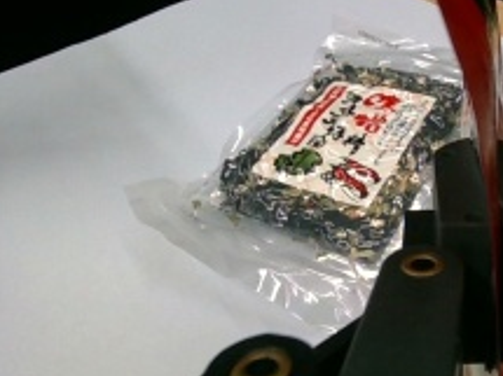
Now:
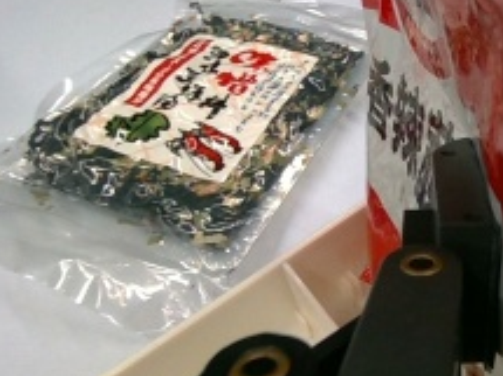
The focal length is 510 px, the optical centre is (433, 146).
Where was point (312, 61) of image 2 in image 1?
[431, 101]
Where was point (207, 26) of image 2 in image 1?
[340, 74]
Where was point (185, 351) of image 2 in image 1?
hidden
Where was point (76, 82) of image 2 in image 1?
[246, 127]
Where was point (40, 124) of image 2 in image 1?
[228, 163]
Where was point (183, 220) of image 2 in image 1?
[341, 239]
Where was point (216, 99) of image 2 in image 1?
[356, 137]
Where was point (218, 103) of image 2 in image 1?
[358, 141]
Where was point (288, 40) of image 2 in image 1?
[409, 83]
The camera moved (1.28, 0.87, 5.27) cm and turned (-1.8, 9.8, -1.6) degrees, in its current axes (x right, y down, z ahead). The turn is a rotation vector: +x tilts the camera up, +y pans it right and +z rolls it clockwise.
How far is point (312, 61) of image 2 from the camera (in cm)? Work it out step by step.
Same point in image 1: (431, 101)
Lens distortion: small
With the camera's turn undone = (431, 101) rotated by (1.8, -9.8, 1.6) degrees = (344, 83)
Disparity in x = 344 - 312 = 32 px
Pixels from centre = 344 - 433 = -89 px
Depth = (focal length × move right - pixels from centre × move ahead) / disparity = (510 × 1.28 - (-89) × 5.27) / 32 = (652.8 - (-469.03)) / 32 = 1121.83 / 32 = 35.1 cm
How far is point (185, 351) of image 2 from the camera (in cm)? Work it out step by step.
Same point in image 1: hidden, so can't triangulate
Depth by eye ≈ 18.6 cm
